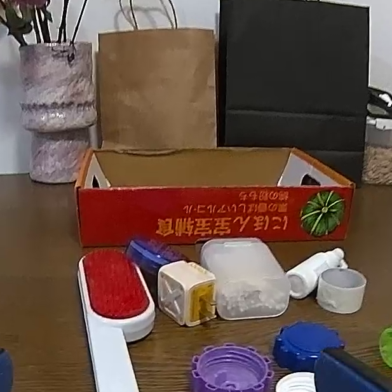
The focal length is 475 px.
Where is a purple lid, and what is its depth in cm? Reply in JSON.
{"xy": [231, 376], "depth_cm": 30.1}
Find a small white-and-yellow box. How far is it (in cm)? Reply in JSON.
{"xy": [187, 294], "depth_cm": 37.9}
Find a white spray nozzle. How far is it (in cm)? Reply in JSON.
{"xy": [314, 268], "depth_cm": 43.7}
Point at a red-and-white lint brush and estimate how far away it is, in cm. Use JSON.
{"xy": [114, 319], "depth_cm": 35.8}
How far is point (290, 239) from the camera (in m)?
0.57
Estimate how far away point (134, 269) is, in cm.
43.1
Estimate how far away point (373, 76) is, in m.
0.87
